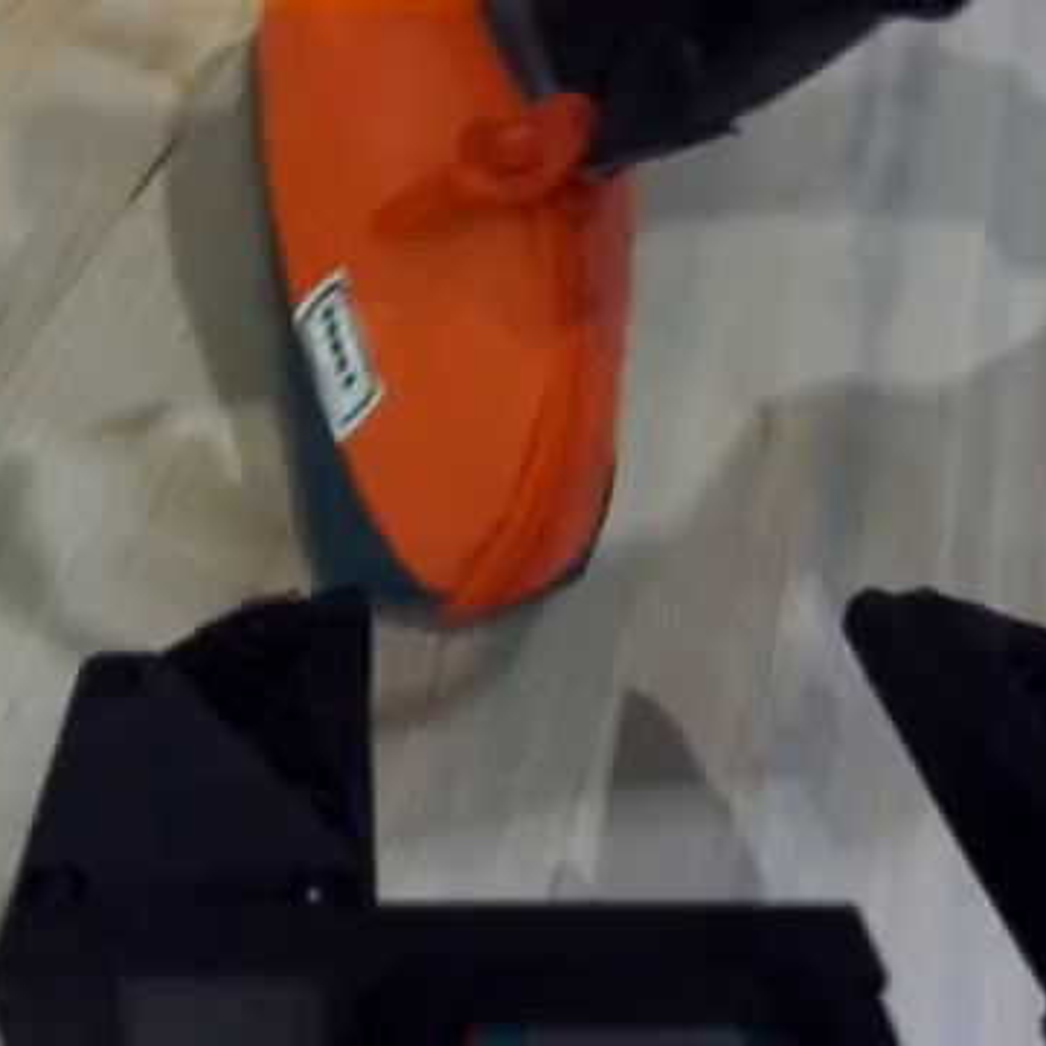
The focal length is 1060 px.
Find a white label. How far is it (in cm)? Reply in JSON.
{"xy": [326, 318], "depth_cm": 26.0}
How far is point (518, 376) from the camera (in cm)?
22.5
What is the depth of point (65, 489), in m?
0.273
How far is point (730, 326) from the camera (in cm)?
35.9
